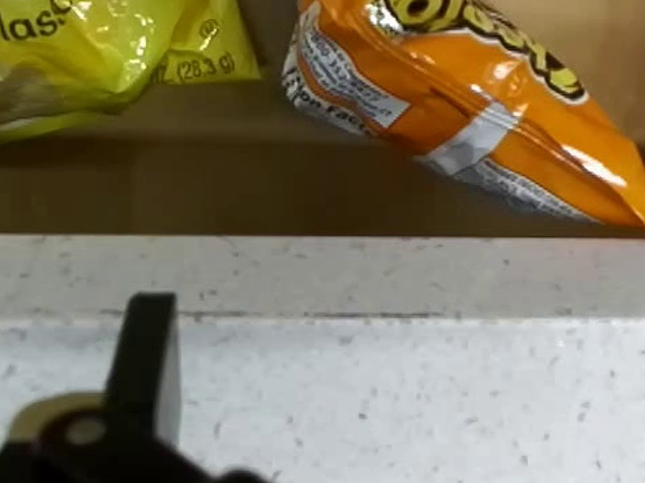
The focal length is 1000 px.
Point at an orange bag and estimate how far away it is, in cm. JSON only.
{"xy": [416, 67], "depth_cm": 23.6}
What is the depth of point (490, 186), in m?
0.258
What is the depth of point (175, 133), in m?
0.349
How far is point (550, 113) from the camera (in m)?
0.246
